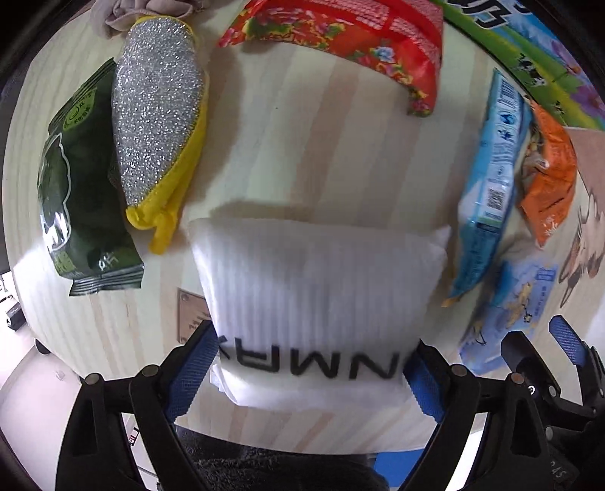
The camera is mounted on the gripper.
Input: Find the distance between the spot at pixel (279, 153) and the camera. Measure in cm. Digits only.
Output: 10
Input: The spot at pixel (286, 386) to the spot at pixel (301, 113), how far, in cm? Digits only.
Output: 12
Input: Can you tell how far the spot at pixel (385, 285) is from the camera, in cm? Digits only.
Output: 8
Input: What's the 3D distance the spot at pixel (385, 285) to the spot at pixel (228, 277), in cm? Digits only.
Output: 6
Input: How much distance separates the camera from the spot at pixel (286, 386), in cm? Digits only.
Output: 9
